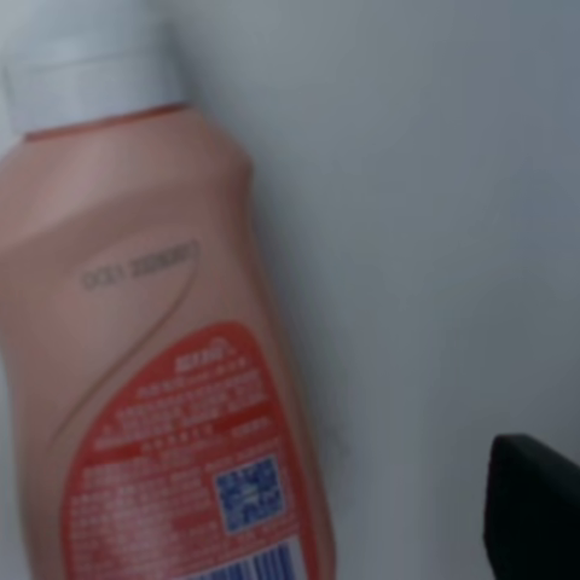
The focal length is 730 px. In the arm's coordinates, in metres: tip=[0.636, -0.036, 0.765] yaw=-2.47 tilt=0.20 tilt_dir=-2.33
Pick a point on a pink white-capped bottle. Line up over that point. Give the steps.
Pink white-capped bottle: at (141, 364)
Spot straight below the gripper: (226, 481)
Gap right in the picture ≈ -0.012 m
Gap up in the picture ≈ 0.021 m
Picture right, in the arm's axes = (cos(yaw), sin(yaw)) = (cos(-2.47), sin(-2.47)) = (-0.783, -0.622)
Picture up, in the arm's axes = (-sin(yaw), cos(yaw)) = (0.622, -0.783)
Move = gap right · picture right + gap up · picture up = -0.012 · (-0.783, -0.622) + 0.021 · (0.622, -0.783) = (0.022, -0.009) m
New position = tip + move = (0.636, -0.036) + (0.022, -0.009) = (0.658, -0.045) m
Distance to move = √(0.022² + (-0.009)²) = 0.024 m
Lined up already (within 0.02 m)? 0.024 ≥ 0.02, so no
